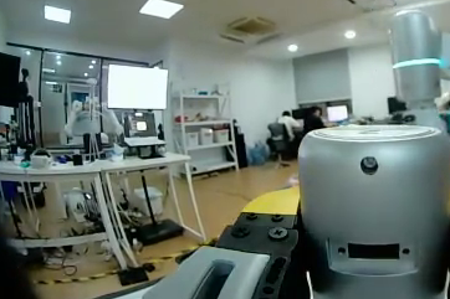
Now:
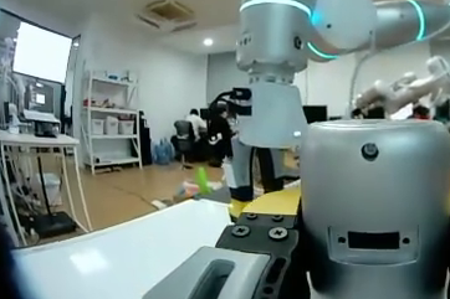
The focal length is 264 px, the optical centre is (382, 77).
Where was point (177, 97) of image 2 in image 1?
[267, 101]
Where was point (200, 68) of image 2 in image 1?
[287, 72]
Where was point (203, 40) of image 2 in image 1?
[288, 47]
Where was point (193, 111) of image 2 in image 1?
[285, 112]
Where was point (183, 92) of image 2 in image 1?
[273, 96]
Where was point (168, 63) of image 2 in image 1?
[256, 72]
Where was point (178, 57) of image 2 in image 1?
[265, 65]
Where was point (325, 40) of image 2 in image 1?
[449, 75]
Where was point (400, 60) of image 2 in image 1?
out of view
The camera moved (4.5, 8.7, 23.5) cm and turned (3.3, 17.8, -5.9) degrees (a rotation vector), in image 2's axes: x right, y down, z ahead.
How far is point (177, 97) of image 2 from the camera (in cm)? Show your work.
Match in image 1: (267, 101)
Lens distortion: too large to triangulate
Estimated depth: about 427.2 cm
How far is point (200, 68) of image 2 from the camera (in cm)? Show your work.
Match in image 1: (287, 72)
Lens distortion: too large to triangulate
Estimated depth: about 504.7 cm
